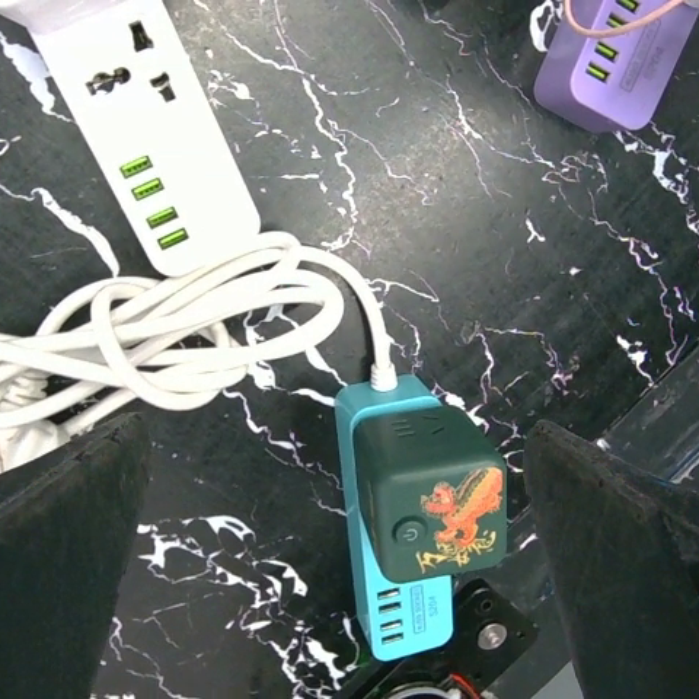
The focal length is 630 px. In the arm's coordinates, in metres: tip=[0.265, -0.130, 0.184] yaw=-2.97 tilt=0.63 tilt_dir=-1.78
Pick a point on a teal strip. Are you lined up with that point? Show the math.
Teal strip: pixel (379, 599)
Where the gripper would land, going straight down: (253, 303)
Offset right in the picture ≈ 0.060 m
Offset up in the picture ≈ -0.167 m
Picture right, in the arm's axes = (cos(yaw), sin(yaw)) = (cos(-2.97), sin(-2.97)) = (-0.985, -0.171)
Picture up, in the arm's axes = (-sin(yaw), cos(yaw)) = (0.171, -0.985)
Move = offset right × picture right + offset up × picture up = 0.060 × (-0.985, -0.171) + (-0.167) × (0.171, -0.985) = (-0.088, 0.154) m
New position = tip + move = (0.265, -0.130) + (-0.088, 0.154) = (0.177, 0.024) m
Distance to move = √((-0.088)² + 0.154²) = 0.177 m
Lined up (within 0.02 m)? 0.177 ≥ 0.02, so no
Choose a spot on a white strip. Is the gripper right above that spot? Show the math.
White strip: pixel (155, 133)
Where the gripper would land, going straight down: (253, 303)
Offset right in the picture ≈ -0.037 m
Offset up in the picture ≈ 0.072 m
Picture right, in the arm's axes = (cos(yaw), sin(yaw)) = (cos(-2.97), sin(-2.97)) = (-0.985, -0.171)
Picture up, in the arm's axes = (-sin(yaw), cos(yaw)) = (0.171, -0.985)
Move = offset right × picture right + offset up × picture up = -0.037 × (-0.985, -0.171) + 0.072 × (0.171, -0.985) = (0.049, -0.065) m
New position = tip + move = (0.265, -0.130) + (0.049, -0.065) = (0.314, -0.195) m
Distance to move = √(0.049² + (-0.065)²) = 0.081 m
Lined up (within 0.02 m)? 0.081 ≥ 0.02, so no
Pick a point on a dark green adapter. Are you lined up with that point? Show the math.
Dark green adapter: pixel (424, 503)
Where the gripper would land, going straight down: (253, 303)
Offset right in the picture ≈ 0.057 m
Offset up in the picture ≈ -0.071 m
Picture right, in the arm's axes = (cos(yaw), sin(yaw)) = (cos(-2.97), sin(-2.97)) = (-0.985, -0.171)
Picture up, in the arm's axes = (-sin(yaw), cos(yaw)) = (0.171, -0.985)
Move = offset right × picture right + offset up × picture up = 0.057 × (-0.985, -0.171) + (-0.071) × (0.171, -0.985) = (-0.068, 0.060) m
New position = tip + move = (0.265, -0.130) + (-0.068, 0.060) = (0.197, -0.070) m
Distance to move = √((-0.068)² + 0.060²) = 0.091 m
Lined up (within 0.02 m)? 0.091 ≥ 0.02, so no
